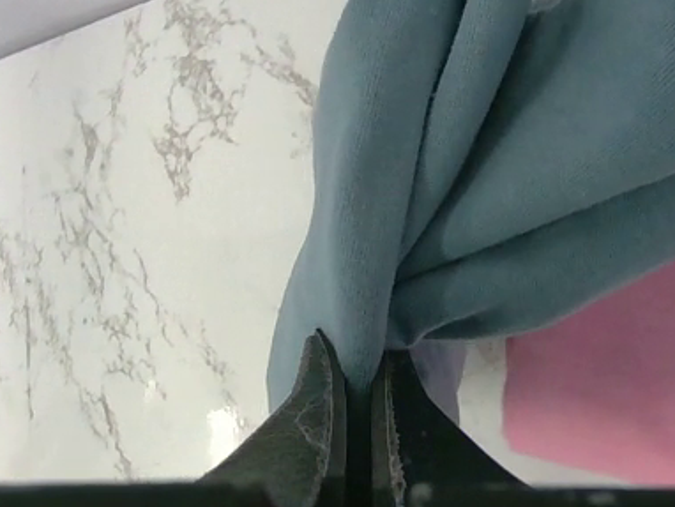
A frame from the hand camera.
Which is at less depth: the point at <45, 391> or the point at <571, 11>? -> point at <571, 11>
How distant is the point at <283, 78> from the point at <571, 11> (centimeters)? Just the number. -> 28.7
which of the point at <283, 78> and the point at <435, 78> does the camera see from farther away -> point at <283, 78>
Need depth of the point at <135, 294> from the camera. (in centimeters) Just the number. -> 45.2
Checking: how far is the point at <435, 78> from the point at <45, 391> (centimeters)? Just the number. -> 44.1
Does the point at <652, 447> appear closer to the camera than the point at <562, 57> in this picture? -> no
